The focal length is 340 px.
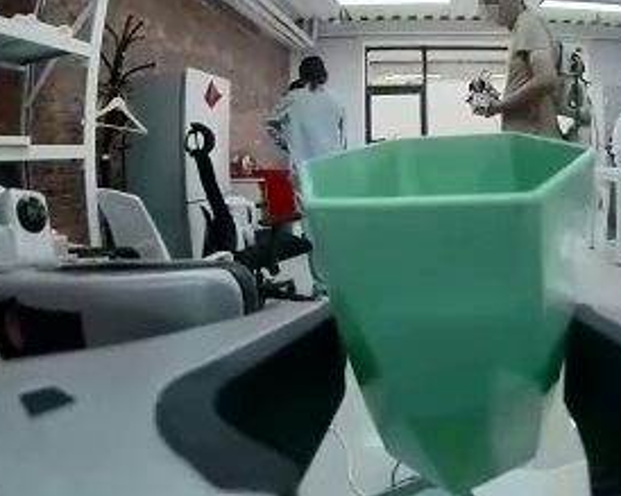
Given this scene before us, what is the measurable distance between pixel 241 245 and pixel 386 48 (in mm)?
3333

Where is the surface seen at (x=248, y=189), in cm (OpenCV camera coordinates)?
(-58.8, -52.4, 332.1)

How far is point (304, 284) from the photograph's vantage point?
263.8cm

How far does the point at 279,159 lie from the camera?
488.5 centimetres

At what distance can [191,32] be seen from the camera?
9.542 feet

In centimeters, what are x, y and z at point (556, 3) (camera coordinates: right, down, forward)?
(234.0, -240.4, 219.3)

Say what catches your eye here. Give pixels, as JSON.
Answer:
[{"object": "cup", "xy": [449, 275]}]

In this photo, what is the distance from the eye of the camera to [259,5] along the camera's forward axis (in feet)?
10.592

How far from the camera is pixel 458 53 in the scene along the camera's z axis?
11.691ft

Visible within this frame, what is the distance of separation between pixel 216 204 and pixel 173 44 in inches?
70.33

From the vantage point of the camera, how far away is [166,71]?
107.48 inches

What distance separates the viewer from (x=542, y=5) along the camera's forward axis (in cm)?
229.8

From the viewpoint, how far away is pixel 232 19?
344.4cm

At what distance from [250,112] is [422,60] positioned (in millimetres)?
2300
